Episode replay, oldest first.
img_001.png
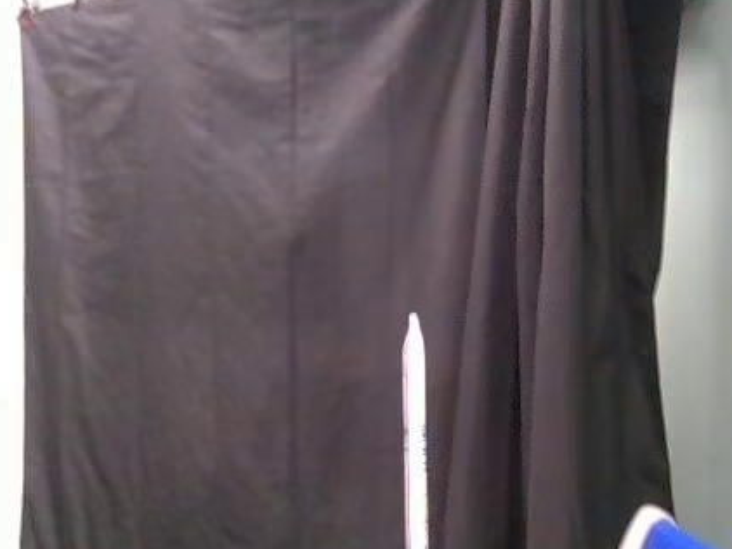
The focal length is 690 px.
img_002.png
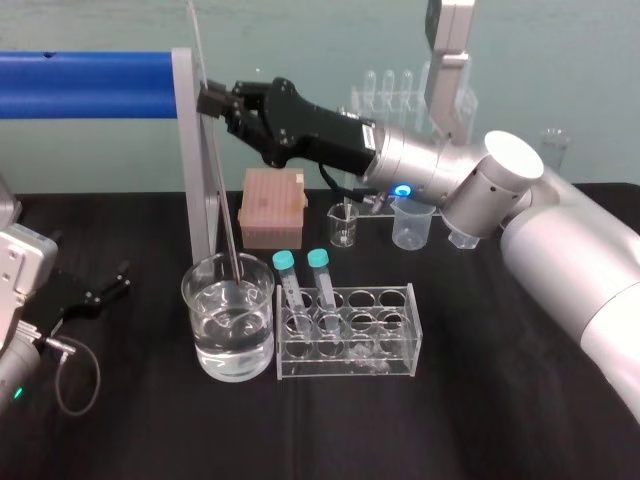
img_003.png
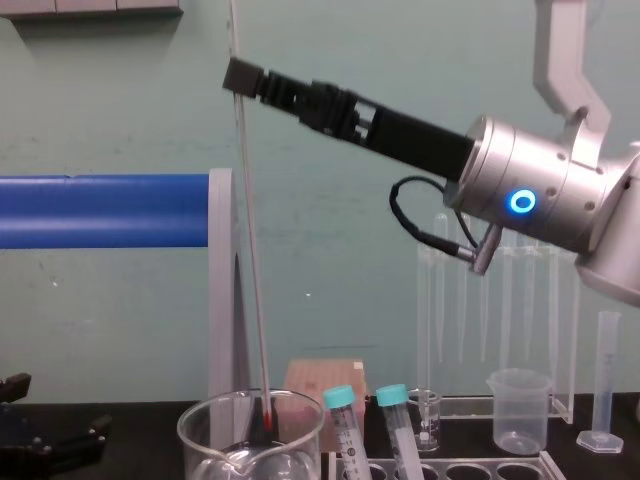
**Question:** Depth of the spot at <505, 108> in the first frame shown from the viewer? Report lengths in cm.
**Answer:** 110

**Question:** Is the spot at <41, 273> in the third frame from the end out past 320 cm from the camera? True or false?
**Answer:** False

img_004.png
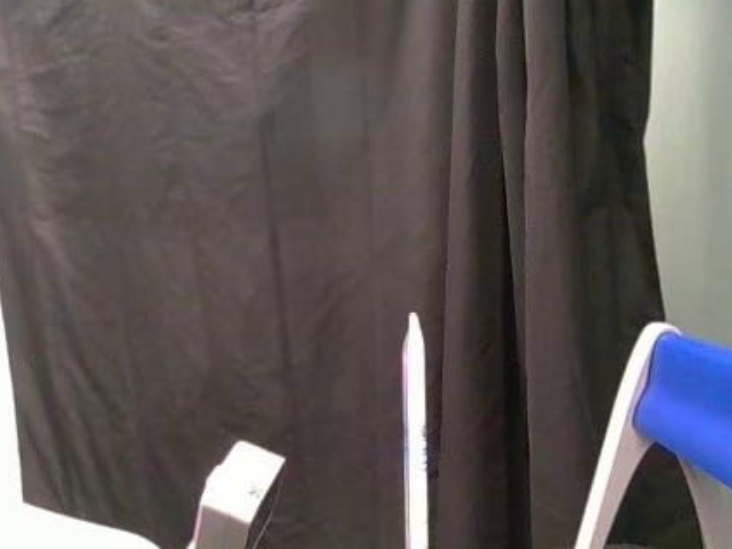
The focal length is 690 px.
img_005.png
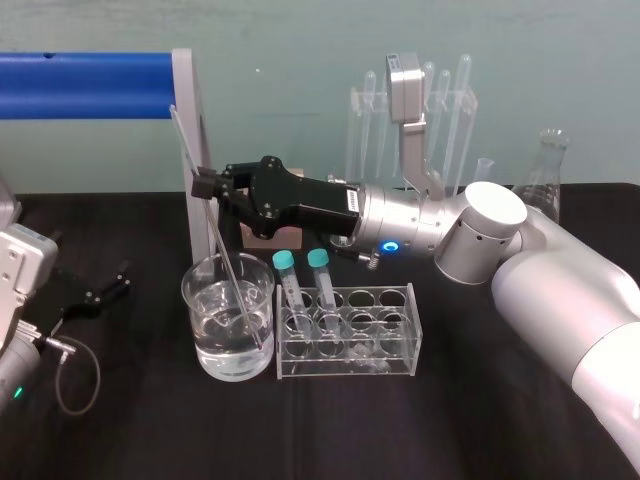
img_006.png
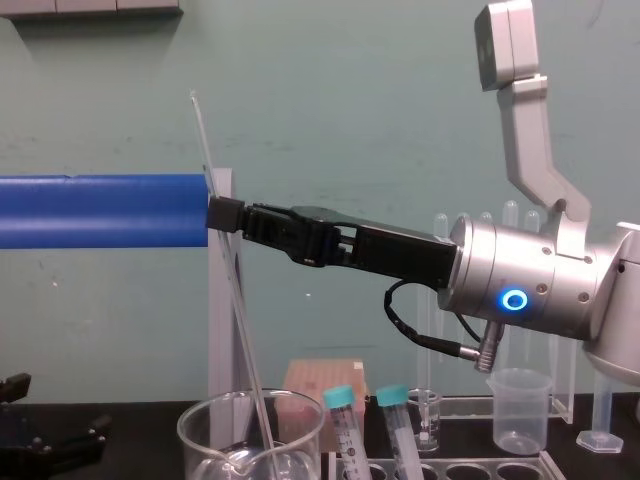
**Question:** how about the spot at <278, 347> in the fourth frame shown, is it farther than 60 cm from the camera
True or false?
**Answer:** True

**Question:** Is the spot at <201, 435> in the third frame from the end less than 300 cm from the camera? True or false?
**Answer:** True

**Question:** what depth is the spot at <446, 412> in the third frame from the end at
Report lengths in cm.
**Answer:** 106

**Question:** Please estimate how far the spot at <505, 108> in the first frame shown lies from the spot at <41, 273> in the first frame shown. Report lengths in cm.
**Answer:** 108

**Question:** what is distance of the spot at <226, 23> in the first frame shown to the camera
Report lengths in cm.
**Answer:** 145

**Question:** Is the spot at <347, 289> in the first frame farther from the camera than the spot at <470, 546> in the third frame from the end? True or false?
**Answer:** True

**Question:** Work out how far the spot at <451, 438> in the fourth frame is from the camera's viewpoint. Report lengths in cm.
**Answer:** 105

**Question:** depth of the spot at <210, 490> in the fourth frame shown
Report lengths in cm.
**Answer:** 28

